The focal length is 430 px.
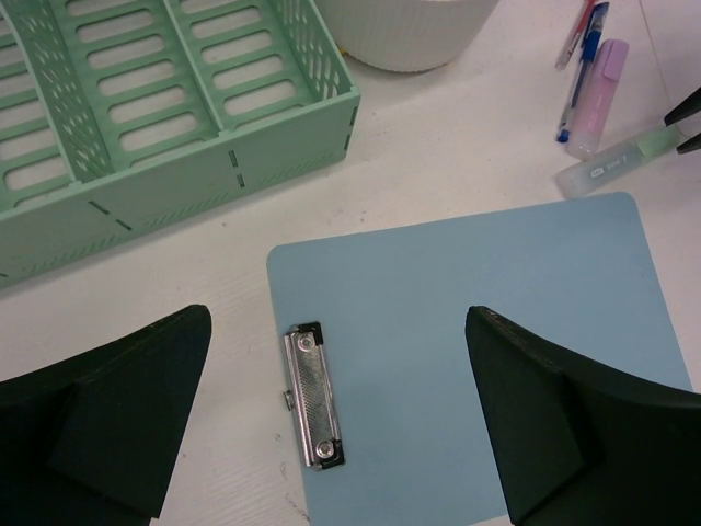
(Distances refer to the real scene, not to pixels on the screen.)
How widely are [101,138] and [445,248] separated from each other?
266 millimetres

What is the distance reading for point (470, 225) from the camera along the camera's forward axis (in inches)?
13.19

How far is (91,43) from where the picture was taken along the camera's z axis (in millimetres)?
320

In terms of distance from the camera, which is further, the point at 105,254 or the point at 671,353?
the point at 671,353

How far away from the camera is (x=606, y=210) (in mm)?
352

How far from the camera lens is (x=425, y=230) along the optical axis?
0.33m

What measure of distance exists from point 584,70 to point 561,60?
0.02 metres

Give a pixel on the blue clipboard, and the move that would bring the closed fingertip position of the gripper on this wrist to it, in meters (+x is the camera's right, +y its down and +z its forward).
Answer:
(493, 285), offset (0.113, -0.003, 0.179)

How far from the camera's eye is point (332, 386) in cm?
29.9

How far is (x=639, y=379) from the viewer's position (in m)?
0.08

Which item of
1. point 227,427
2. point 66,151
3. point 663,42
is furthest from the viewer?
point 663,42

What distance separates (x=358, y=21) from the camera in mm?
290

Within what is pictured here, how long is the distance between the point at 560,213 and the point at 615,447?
1.041 feet

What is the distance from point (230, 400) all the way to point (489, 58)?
1.132 ft

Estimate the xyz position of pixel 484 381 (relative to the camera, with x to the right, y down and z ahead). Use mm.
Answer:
(40, 34, 130)

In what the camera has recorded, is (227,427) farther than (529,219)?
No

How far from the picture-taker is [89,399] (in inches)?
3.27

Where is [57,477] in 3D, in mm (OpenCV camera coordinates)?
(-52, 37, 74)
